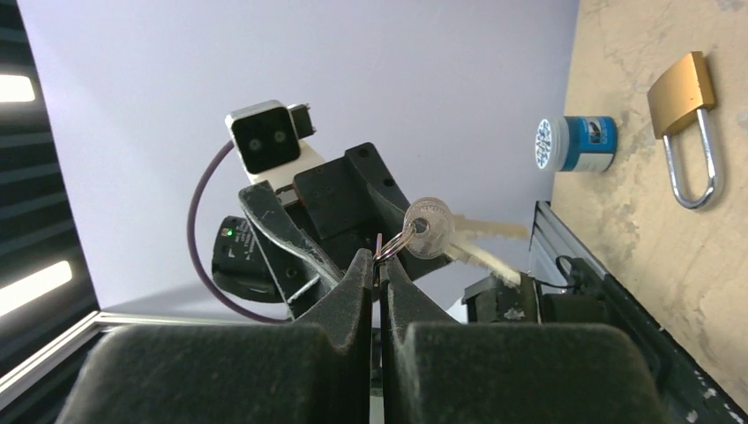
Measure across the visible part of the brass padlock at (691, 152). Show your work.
True size ≈ 11.4 cm
Edges: (674, 64), (702, 206)
Size in the image = √((702 - 674)² + (206 - 64)²) = 145 px
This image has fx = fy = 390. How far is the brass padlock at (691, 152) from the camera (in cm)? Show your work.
Depth = focal length · true size / size in the image = 390 · 11.4 / 145 = 30.7 cm
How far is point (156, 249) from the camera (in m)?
0.788
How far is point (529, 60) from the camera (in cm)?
58.5
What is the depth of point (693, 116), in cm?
28.7
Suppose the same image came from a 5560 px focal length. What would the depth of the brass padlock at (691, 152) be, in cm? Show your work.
Depth = focal length · true size / size in the image = 5560 · 11.4 / 145 = 437.1 cm
